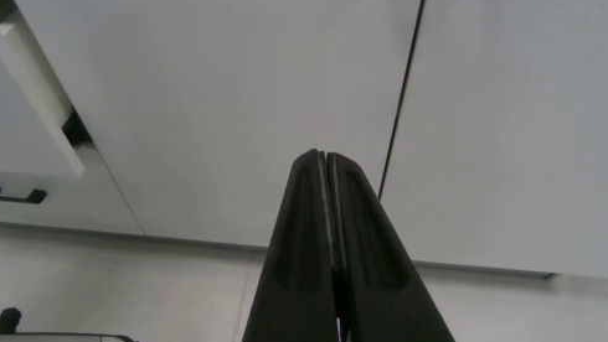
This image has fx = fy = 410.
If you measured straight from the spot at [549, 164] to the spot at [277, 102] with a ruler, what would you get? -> approximately 13.4 inches
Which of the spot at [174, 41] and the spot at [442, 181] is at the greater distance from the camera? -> the spot at [442, 181]
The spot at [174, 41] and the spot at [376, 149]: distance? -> approximately 10.4 inches
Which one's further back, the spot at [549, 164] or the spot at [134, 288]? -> the spot at [134, 288]
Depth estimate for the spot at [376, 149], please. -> approximately 20.0 inches
